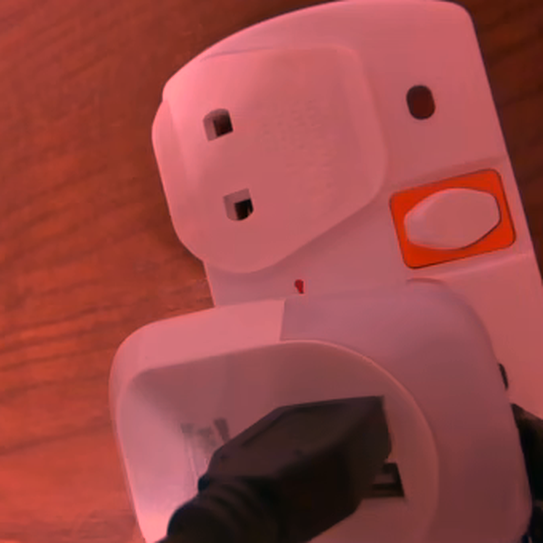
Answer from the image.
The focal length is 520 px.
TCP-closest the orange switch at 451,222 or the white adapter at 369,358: the white adapter
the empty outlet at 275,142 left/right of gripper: right
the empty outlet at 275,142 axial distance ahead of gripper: 39 mm
